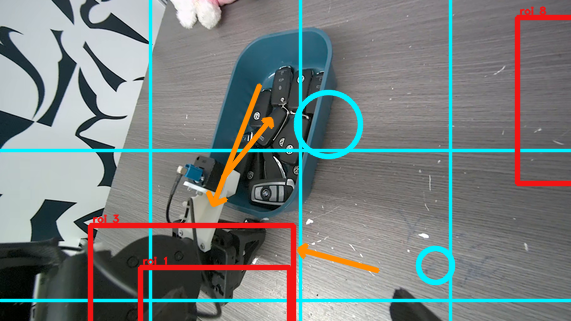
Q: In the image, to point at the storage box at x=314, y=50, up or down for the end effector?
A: up
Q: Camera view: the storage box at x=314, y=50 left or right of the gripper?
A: right
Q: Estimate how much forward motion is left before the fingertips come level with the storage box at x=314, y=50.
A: 11.3 inches
